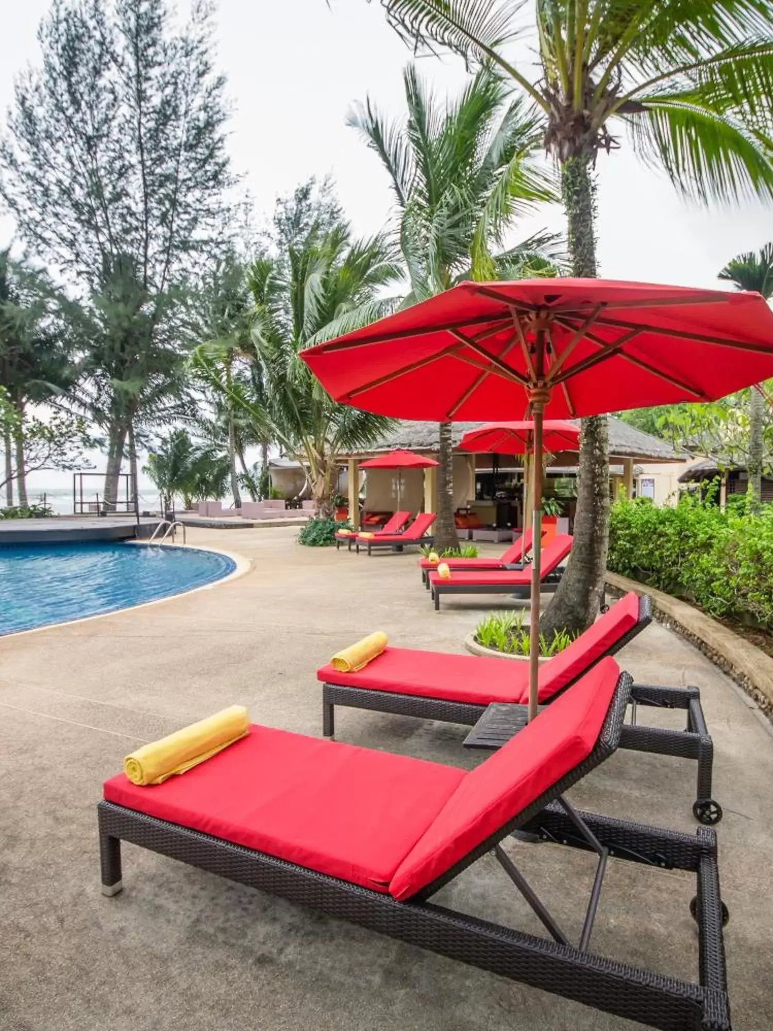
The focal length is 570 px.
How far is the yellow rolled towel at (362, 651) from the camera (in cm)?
384.2
